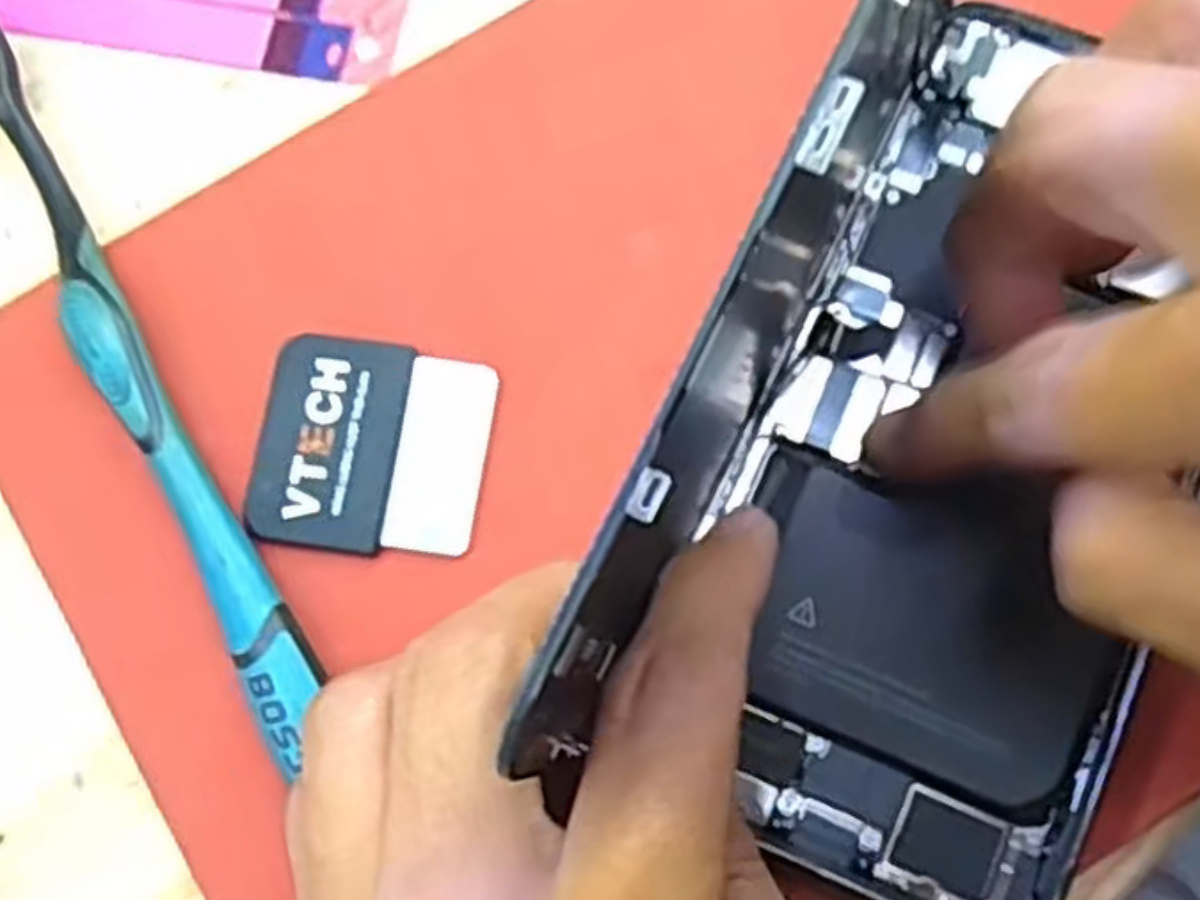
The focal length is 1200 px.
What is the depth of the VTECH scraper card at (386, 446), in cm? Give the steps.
Endpoints: (259, 433), (484, 474)
True size ≈ 4.3 cm
Size in pixels = sqrt((484 - 259)^2 + (474 - 433)^2) = 229 px
Depth = focal length * true size / size in pixels = 1200 * 4.3 / 229 = 22.5 cm
